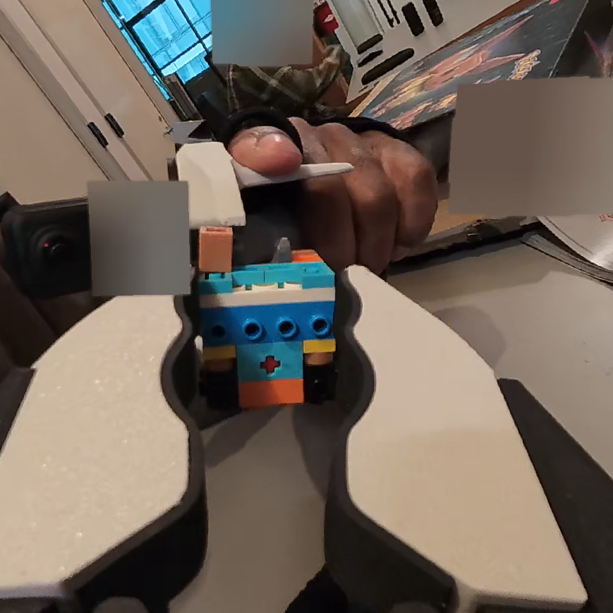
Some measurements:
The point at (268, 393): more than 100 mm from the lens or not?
yes
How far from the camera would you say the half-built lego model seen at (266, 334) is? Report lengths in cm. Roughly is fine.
Close to 13 cm.
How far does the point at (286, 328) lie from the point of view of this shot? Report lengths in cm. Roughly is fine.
13 cm or so.
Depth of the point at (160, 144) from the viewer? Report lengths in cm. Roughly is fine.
The depth is 394 cm.
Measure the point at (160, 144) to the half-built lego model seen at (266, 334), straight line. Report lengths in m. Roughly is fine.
Estimated: 4.11 m.
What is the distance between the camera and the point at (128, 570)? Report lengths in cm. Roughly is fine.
It's 7 cm away.
